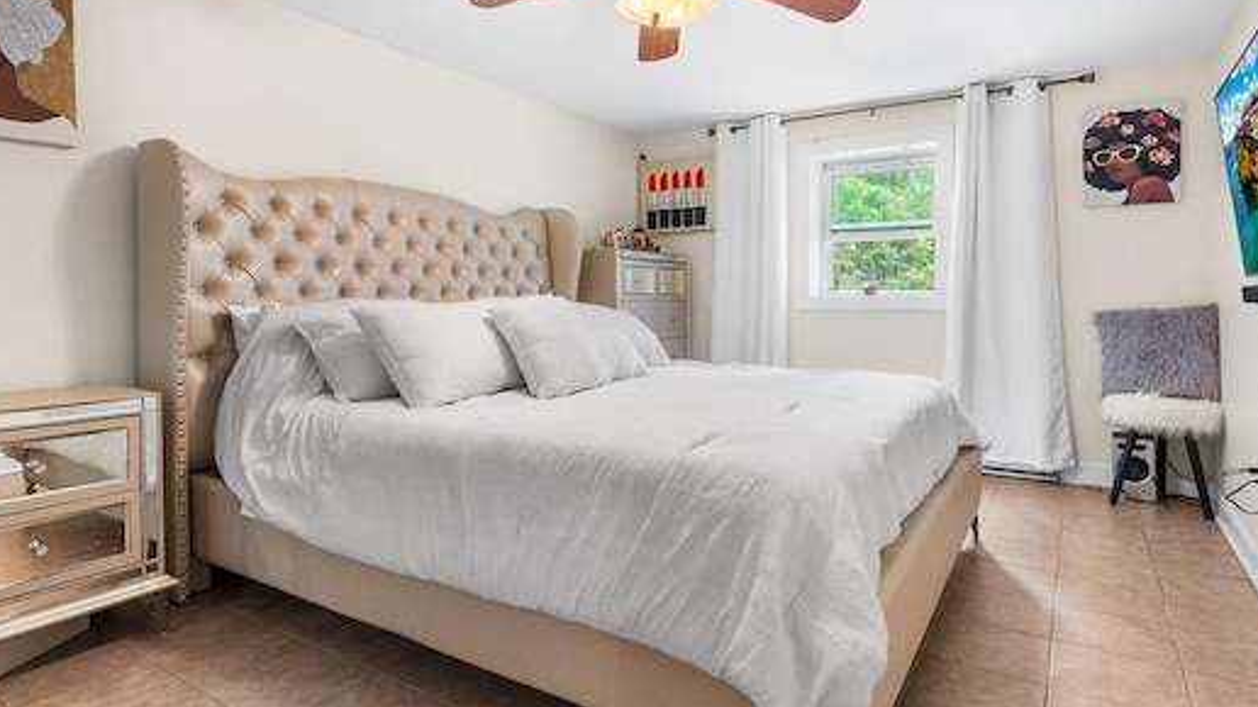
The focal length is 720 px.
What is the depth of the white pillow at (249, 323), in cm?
253.7
